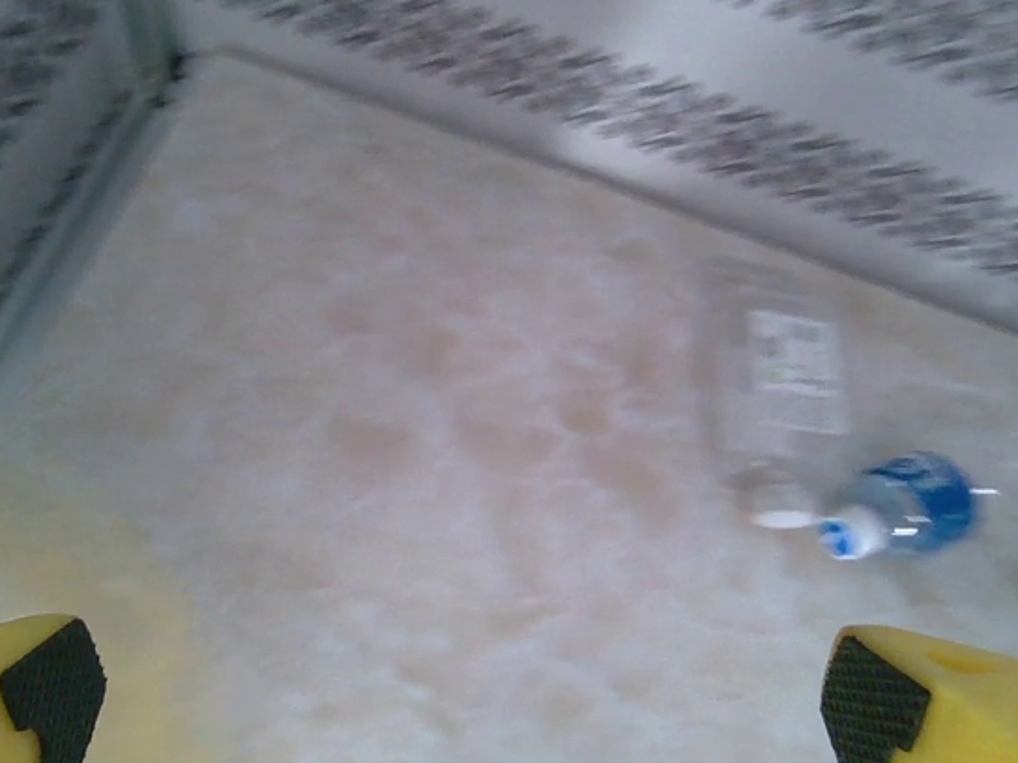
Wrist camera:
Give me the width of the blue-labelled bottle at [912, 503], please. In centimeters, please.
5.8 cm

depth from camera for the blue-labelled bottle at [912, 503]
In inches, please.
18.2 in

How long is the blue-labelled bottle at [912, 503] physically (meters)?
0.100 m

